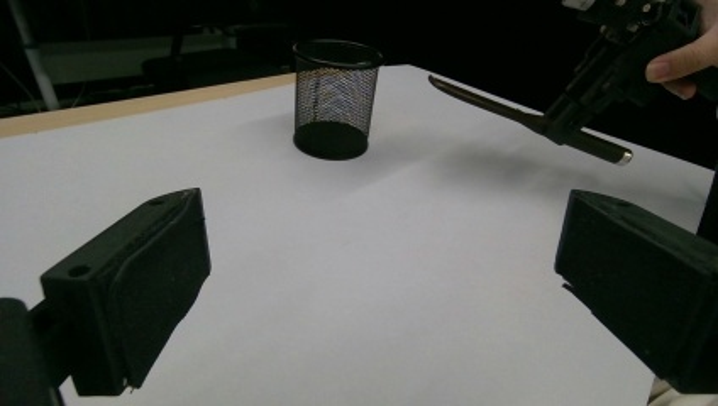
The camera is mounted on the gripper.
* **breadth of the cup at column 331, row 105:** 7.5 cm
